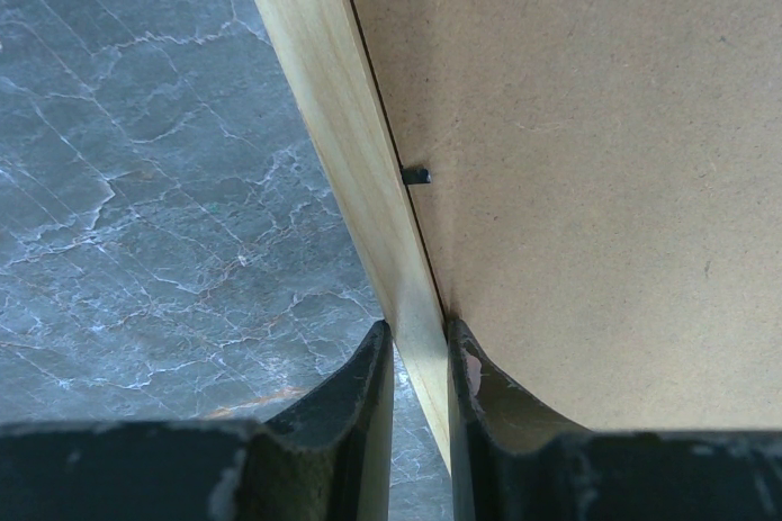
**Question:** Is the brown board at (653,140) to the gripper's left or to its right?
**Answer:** Right.

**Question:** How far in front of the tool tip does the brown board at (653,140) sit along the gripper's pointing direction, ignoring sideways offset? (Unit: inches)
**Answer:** 0.6 inches.

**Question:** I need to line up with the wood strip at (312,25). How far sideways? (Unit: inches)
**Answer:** Left 0.8 inches.

